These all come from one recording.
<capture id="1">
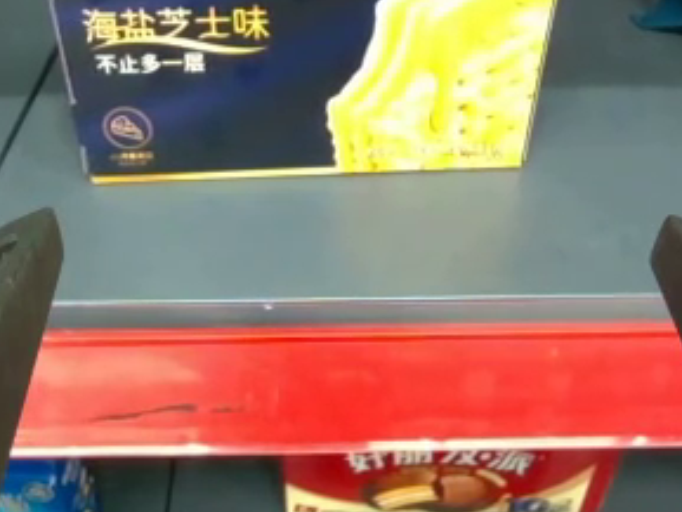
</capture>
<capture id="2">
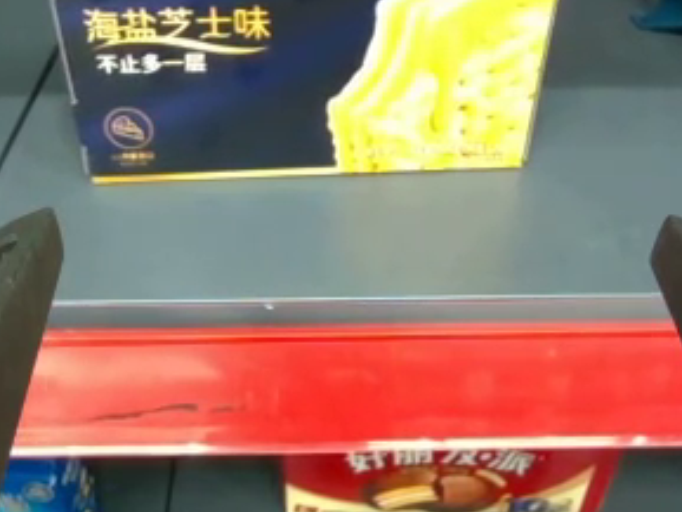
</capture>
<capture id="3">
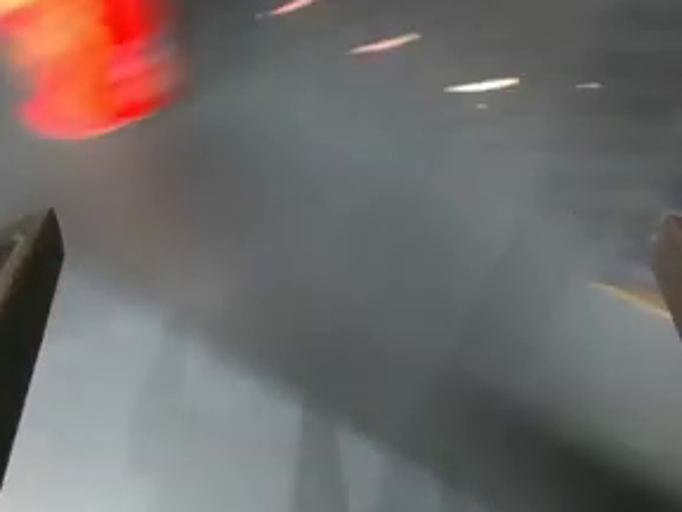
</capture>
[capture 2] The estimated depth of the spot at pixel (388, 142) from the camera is 32.2 centimeters.
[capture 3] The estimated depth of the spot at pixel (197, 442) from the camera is 30.9 centimeters.
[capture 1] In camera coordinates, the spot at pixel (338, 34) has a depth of 29.0 centimeters.
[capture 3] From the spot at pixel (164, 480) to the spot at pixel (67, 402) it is 5.4 centimeters.
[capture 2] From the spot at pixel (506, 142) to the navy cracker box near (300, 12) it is 10.2 centimeters.
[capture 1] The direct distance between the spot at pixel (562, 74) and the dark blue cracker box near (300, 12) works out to 15.8 centimeters.
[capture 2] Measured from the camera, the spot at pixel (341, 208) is 30.1 centimeters away.
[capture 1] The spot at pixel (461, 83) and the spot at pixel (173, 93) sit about 11.4 centimeters from each other.
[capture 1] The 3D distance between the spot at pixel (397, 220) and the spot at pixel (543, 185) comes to 6.4 centimeters.
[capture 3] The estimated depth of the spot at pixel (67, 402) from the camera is 31.6 centimeters.
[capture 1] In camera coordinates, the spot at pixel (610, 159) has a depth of 32.5 centimeters.
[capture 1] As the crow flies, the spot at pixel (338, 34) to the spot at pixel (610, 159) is 12.6 centimeters.
